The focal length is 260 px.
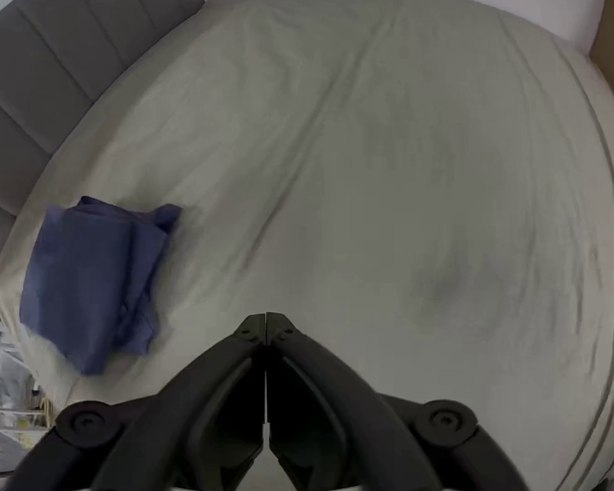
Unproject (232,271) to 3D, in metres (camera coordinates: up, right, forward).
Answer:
(-0.024, -0.066, 0.223)

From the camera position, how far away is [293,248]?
228 mm

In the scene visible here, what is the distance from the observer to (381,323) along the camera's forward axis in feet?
0.654

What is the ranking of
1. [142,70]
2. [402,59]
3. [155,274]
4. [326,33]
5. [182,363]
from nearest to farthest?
[182,363]
[155,274]
[402,59]
[326,33]
[142,70]

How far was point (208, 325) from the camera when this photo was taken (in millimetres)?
207

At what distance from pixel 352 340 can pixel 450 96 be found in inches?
12.84

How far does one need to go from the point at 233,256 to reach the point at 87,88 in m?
0.587

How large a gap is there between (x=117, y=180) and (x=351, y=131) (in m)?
0.317

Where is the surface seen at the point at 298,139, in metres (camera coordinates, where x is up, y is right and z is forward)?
(0.118, -0.007, 0.272)

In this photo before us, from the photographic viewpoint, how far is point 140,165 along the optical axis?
0.286 m

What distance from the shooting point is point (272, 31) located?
15.38 inches

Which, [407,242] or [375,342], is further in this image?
[407,242]

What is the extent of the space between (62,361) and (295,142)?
39.3 cm

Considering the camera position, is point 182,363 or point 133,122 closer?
point 182,363

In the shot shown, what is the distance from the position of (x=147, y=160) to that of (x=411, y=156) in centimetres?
33.2

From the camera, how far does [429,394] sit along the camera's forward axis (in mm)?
175

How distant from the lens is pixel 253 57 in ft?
1.162

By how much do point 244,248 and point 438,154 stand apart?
0.226 metres

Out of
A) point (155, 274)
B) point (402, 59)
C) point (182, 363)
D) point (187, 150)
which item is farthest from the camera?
point (402, 59)

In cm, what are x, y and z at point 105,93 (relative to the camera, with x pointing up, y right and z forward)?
(35.7, -47.6, 40.9)

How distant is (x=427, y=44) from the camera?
332 mm

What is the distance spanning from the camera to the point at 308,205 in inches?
9.50

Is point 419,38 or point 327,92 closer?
point 327,92
